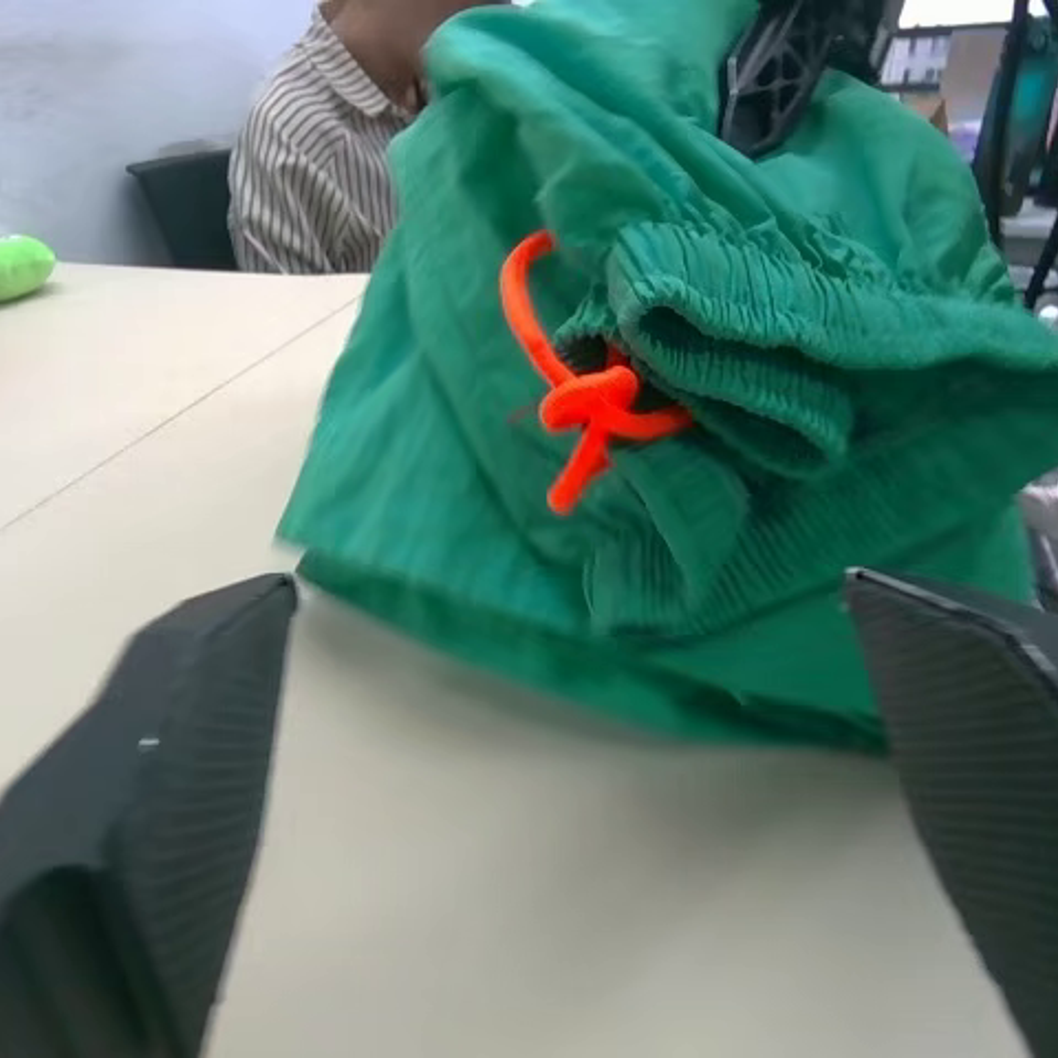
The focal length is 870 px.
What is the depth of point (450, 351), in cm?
21.9
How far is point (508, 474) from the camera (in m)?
0.219
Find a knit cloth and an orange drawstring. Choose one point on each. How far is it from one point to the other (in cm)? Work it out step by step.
Knit cloth: pixel (812, 296), depth: about 16.0 cm
Orange drawstring: pixel (591, 402), depth: about 16.2 cm
Difference across the image: about 4.5 cm
Depth difference = 16.2 - 16.0 = 0.2 cm
Total distance = sqrt(difference across the image^2 + depth difference^2) = sqrt(4.5^2 + 0.2^2) = 4.5 cm
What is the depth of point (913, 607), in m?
0.086
